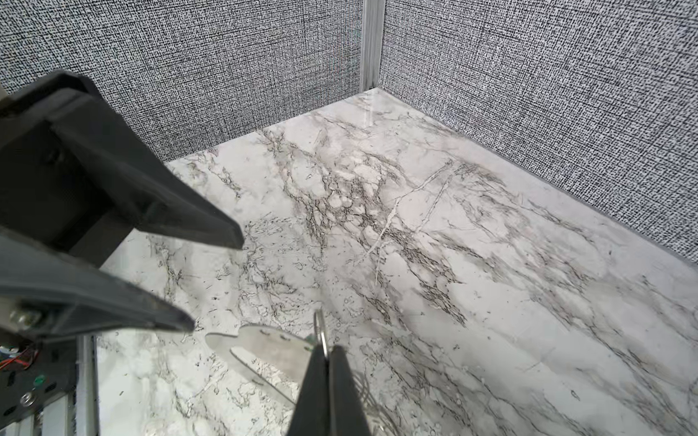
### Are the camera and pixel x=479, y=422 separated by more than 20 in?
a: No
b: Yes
a

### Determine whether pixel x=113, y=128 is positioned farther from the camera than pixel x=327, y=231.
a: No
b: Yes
a

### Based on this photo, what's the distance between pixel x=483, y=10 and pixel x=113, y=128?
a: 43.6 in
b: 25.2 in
b

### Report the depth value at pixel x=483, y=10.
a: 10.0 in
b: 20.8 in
b

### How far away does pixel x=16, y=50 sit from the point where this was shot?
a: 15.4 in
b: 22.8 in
a

